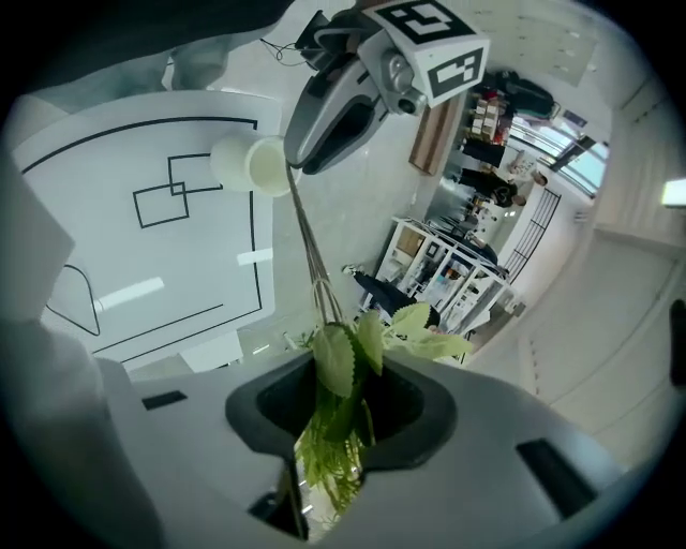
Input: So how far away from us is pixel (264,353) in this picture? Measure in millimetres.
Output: around 2028 mm
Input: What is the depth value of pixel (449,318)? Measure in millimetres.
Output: around 2398 mm
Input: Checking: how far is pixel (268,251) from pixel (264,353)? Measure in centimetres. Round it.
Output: around 223 cm
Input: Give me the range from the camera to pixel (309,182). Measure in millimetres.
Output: around 1202 mm
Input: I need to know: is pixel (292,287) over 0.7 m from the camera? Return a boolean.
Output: true
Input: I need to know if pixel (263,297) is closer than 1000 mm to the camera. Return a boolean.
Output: true
